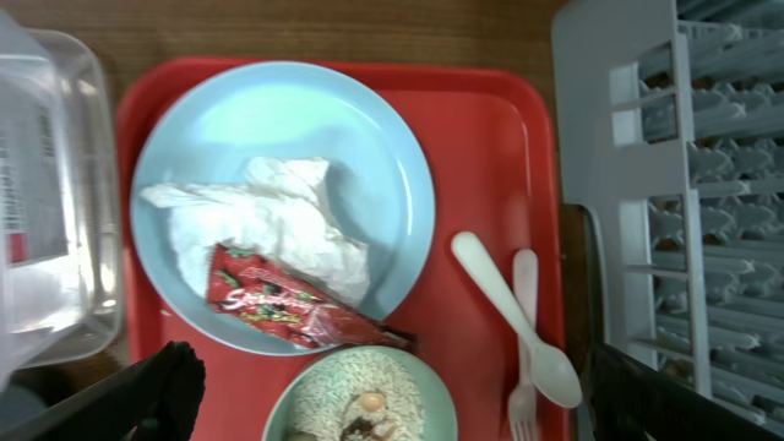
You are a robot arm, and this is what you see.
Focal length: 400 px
> What forward advance puts the fingertips level with the light blue plate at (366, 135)? Answer in m.
about 0.207m
> What forward advance puts the fingertips level with the white napkin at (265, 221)? Answer in m.
about 0.130m
> What forward advance puts the fingertips level with the red wrapper? Answer in m.
about 0.125m
> What forward advance puts the fingertips level with the pale green bowl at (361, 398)? Answer in m.
about 0.118m
> How far must the arm move sideways so the gripper is aligned with the pale green bowl? Answer in m.
left by 0.020m
